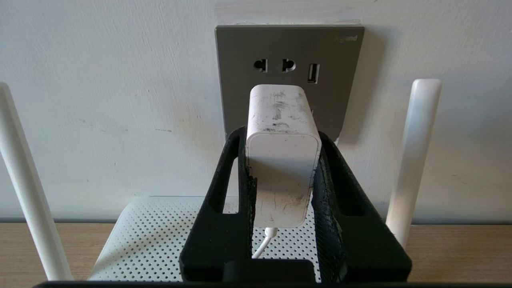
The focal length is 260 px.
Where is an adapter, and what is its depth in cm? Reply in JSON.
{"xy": [281, 160], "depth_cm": 10.2}
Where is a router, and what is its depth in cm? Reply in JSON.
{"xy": [160, 235], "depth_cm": 22.9}
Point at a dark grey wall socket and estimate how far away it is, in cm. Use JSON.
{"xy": [290, 48], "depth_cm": 16.5}
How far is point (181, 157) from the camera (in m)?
0.232
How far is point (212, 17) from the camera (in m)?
0.165
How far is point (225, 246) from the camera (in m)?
0.070
